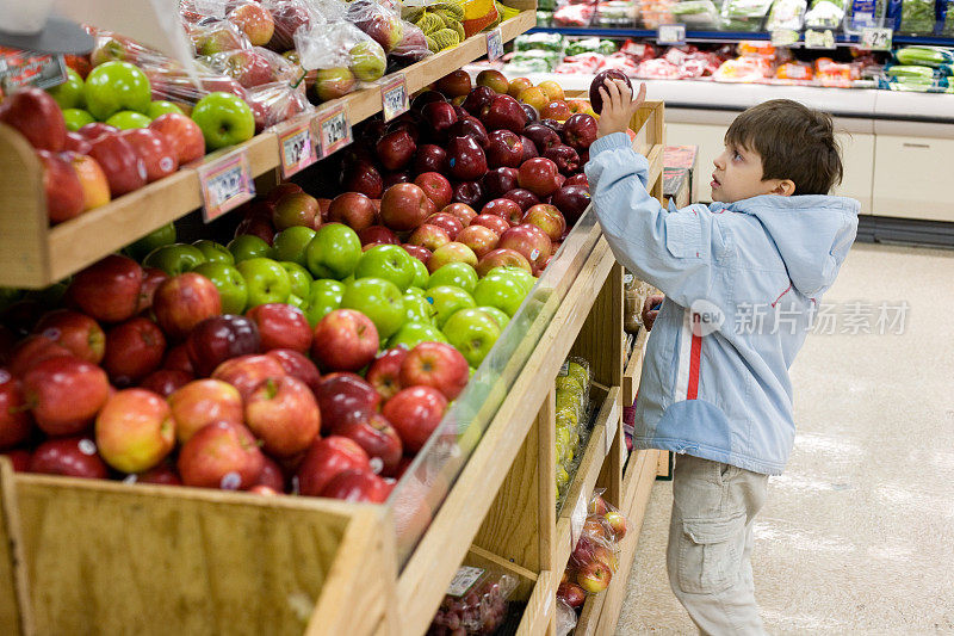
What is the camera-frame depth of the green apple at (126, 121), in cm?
139.5
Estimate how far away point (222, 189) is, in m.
1.340
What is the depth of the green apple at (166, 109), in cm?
146.2
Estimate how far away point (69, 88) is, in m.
1.453
